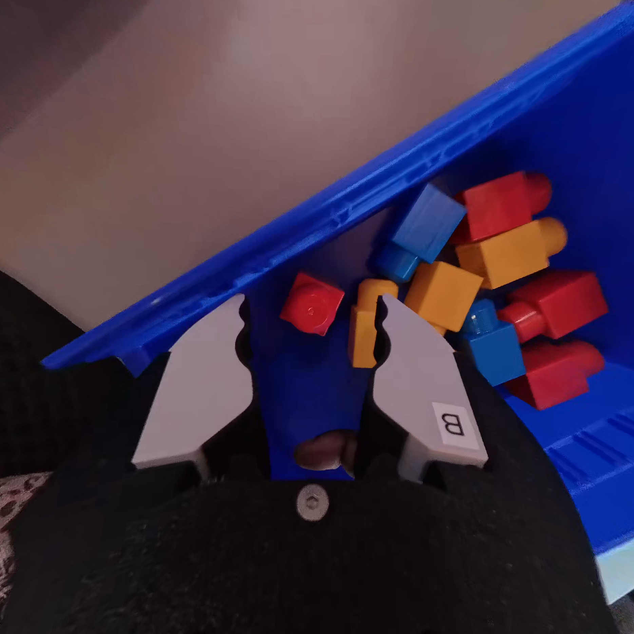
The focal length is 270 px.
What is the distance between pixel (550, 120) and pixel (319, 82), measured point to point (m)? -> Approx. 0.140 m.
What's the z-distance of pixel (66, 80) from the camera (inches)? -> Approx. 6.9 in.
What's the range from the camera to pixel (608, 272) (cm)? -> Approx. 17.0 cm.
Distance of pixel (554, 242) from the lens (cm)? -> Approx. 17.4 cm.
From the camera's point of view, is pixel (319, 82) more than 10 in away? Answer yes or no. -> No.
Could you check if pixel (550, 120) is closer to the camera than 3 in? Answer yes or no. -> No.
